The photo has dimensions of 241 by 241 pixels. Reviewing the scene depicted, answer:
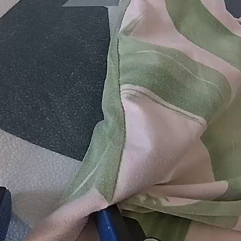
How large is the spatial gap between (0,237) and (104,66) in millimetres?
120

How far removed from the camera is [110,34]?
17.6 centimetres

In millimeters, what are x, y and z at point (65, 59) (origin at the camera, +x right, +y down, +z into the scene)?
(-33, -38, 153)

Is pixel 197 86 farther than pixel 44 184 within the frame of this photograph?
Yes

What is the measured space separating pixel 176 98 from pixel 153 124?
0.024 m

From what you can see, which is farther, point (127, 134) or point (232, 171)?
point (232, 171)

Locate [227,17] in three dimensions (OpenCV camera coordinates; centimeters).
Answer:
(9.5, -8.4, 18.8)

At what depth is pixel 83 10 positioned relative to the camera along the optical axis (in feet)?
0.581

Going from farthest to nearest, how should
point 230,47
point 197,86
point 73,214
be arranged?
1. point 230,47
2. point 197,86
3. point 73,214

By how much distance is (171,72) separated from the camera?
0.461ft

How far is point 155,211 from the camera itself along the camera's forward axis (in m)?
0.135

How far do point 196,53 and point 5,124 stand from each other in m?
0.125

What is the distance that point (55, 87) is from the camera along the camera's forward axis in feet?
0.466

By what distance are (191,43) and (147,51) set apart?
0.130ft

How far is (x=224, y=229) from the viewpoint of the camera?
5.76 inches

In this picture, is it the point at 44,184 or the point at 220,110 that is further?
the point at 220,110

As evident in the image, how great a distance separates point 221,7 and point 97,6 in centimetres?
10.5

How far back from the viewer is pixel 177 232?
0.442 ft

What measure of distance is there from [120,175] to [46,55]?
0.285 ft

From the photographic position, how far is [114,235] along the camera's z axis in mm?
83

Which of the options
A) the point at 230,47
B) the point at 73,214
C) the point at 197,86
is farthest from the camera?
the point at 230,47

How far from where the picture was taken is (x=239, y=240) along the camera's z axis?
15.0 cm

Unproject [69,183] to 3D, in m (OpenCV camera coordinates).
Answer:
(-0.025, 0.032, 0.126)
